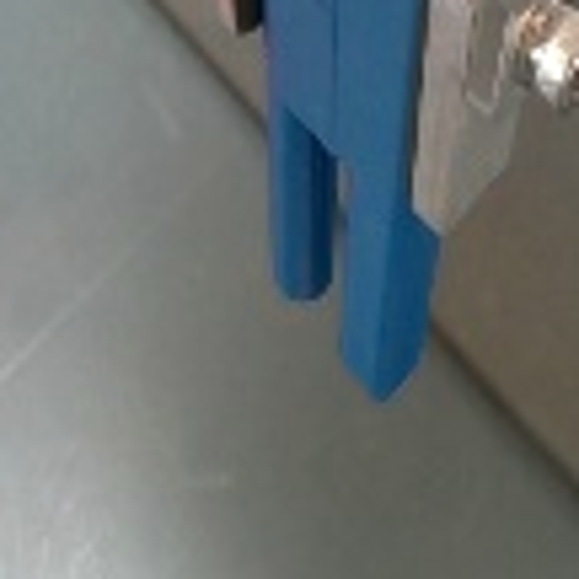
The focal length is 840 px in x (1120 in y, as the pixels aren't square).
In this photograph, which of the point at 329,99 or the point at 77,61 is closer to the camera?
the point at 329,99

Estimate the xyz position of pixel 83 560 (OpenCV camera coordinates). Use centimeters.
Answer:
(-6.8, 6.7, 28.1)

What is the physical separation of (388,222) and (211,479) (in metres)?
0.168

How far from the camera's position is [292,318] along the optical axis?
320mm

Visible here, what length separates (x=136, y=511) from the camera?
0.288 metres

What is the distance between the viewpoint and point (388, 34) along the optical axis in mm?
120

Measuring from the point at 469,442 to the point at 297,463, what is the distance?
6.3cm

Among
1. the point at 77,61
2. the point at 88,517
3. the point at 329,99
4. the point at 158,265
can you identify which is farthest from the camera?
the point at 77,61

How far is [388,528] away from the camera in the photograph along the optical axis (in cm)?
29.2

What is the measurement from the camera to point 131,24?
1.215 ft

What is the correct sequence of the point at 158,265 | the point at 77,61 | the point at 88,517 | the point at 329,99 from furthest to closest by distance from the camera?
the point at 77,61 > the point at 158,265 > the point at 88,517 > the point at 329,99

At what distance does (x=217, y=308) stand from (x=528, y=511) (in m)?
0.127

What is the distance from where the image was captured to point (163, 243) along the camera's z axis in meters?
0.329

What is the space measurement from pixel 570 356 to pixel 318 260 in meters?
0.143

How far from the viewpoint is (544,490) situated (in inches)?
11.87

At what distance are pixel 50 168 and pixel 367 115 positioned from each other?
0.759 feet

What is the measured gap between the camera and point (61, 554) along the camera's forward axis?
0.280m

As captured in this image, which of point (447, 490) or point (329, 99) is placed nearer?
point (329, 99)

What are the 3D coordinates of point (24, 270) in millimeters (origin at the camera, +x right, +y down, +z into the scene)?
(-100, -6, 319)

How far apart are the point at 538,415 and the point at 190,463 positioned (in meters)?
0.125

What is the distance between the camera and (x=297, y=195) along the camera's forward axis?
0.564 feet

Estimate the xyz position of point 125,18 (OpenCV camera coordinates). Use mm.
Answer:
(-72, -91, 371)
